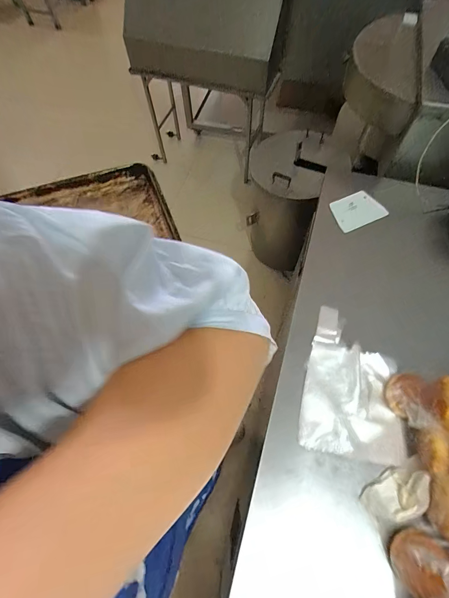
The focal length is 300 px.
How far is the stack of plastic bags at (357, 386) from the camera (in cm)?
57.1
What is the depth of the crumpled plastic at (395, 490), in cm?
48.8
